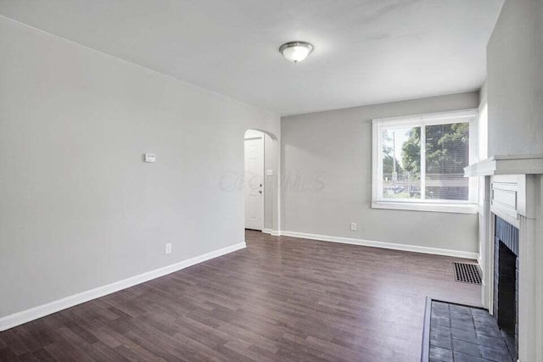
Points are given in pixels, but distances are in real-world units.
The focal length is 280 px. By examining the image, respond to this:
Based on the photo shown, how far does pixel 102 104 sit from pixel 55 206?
1.11 meters

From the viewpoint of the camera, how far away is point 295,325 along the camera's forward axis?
2.39m

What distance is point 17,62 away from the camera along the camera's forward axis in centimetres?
238

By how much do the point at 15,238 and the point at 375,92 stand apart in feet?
15.0

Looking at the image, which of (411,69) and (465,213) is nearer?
(411,69)

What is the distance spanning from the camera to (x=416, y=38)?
2.63 meters

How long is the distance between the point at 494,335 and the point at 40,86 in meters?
4.32

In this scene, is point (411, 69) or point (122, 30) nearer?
point (122, 30)

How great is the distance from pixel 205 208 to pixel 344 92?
2731 millimetres

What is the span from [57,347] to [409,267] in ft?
12.8

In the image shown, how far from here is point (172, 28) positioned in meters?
2.47

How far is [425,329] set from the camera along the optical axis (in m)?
2.32

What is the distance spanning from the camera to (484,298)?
8.86 feet

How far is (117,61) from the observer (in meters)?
3.10

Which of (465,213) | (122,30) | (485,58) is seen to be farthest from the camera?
(465,213)

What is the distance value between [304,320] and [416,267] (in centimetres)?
222

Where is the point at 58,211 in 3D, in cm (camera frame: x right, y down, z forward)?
(-198, 28, 263)

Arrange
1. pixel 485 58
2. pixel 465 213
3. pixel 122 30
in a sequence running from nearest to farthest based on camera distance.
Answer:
pixel 122 30 < pixel 485 58 < pixel 465 213

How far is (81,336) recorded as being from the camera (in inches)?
87.4

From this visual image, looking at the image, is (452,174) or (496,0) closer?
(496,0)

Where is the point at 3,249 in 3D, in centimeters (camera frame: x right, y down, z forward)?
(-218, 56, 231)

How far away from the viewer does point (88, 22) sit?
239 cm

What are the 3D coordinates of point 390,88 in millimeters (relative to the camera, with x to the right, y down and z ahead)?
(1732, -1344, 4121)
